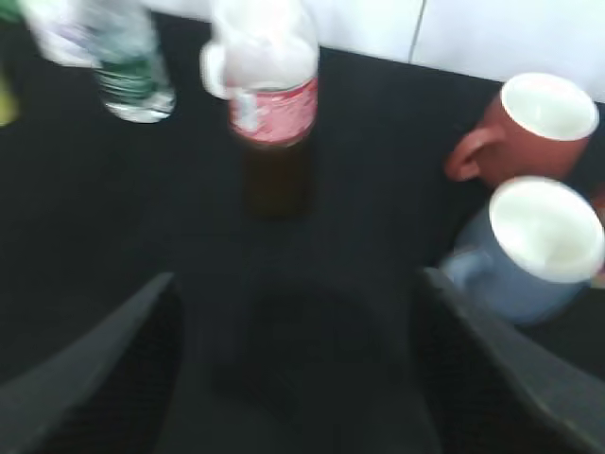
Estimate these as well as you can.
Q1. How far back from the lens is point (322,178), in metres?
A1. 0.402 m

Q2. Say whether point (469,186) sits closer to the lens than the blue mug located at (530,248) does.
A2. Nope

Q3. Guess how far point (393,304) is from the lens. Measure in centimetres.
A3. 33.8 cm

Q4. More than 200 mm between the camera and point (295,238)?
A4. Yep

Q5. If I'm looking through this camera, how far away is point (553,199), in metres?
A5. 0.309 m

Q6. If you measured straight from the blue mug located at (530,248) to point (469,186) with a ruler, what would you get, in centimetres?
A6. 11.6 cm

